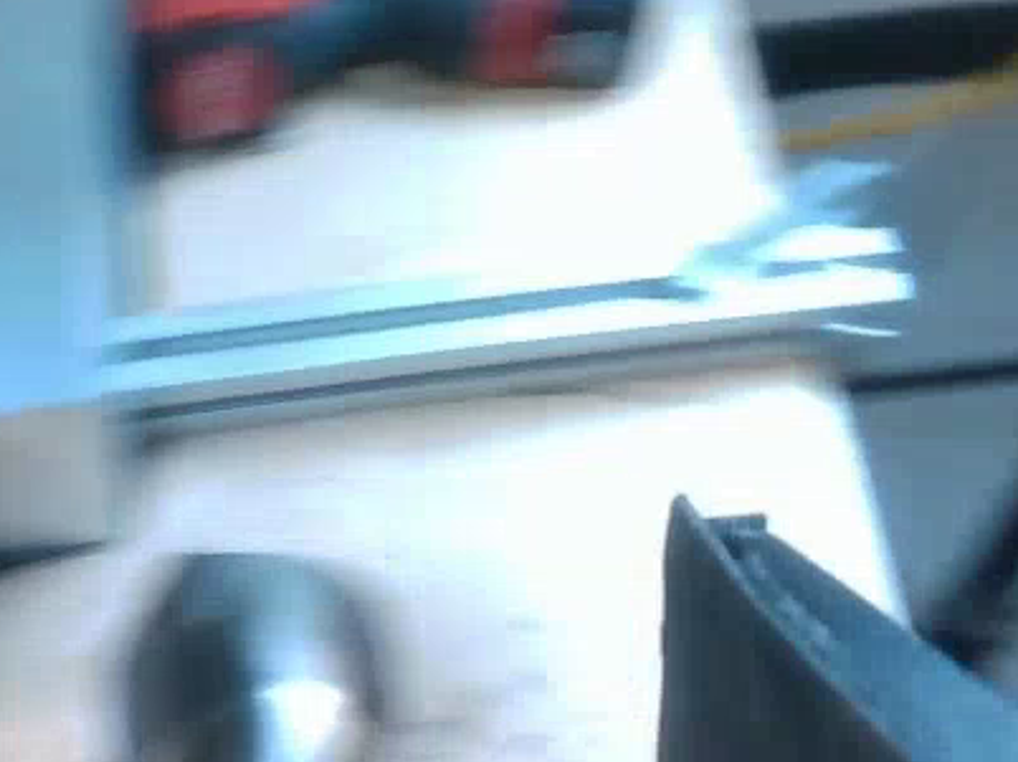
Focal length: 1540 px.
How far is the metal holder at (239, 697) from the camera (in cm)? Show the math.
Actual span ≈ 5.7 cm
Opposite edges: (128, 732), (374, 742)
Apparent span = √((374 − 128)² + (742 − 732)²) = 246 px
Distance = focal length × actual span / apparent span = 1540 × 5.7 / 246 = 35.7 cm
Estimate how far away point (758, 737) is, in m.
0.10
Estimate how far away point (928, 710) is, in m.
0.09
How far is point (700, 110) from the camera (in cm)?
56.4
